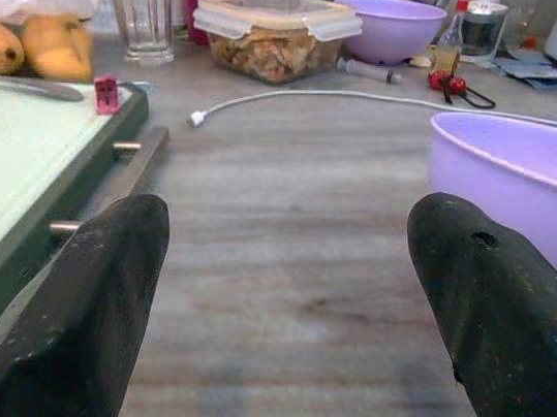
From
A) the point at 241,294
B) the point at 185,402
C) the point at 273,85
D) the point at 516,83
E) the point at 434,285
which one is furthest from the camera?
the point at 516,83

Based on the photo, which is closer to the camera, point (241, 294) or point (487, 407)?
point (487, 407)

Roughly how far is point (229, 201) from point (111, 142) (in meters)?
0.092

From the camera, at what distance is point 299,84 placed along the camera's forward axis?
0.431m

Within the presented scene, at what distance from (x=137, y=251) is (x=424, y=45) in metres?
0.501

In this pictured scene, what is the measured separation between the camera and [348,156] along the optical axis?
30.5 cm

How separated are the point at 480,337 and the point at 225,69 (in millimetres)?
430

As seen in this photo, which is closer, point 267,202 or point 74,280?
point 74,280

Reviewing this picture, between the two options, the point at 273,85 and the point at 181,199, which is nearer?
the point at 181,199

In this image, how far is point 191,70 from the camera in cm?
44.5

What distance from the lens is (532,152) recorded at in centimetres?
22.2

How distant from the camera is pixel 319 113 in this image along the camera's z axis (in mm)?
373

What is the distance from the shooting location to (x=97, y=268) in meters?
0.065

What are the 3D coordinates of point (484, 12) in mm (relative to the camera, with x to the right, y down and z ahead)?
(259, -247, 523)

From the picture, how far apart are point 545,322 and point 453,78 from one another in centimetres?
42.8

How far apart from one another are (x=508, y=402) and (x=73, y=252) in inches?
2.91

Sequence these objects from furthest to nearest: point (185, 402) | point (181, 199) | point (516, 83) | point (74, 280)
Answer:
point (516, 83) → point (181, 199) → point (185, 402) → point (74, 280)

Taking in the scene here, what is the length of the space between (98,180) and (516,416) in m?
0.233

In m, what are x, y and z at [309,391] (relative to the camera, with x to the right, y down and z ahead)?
(0.011, 0.067, 0.155)

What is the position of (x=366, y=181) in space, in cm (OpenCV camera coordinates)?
(5.8, -1.8, 27.8)

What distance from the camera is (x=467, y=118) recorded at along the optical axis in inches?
8.47

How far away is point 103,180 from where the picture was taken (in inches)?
9.72

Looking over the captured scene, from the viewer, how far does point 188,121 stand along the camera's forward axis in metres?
0.331
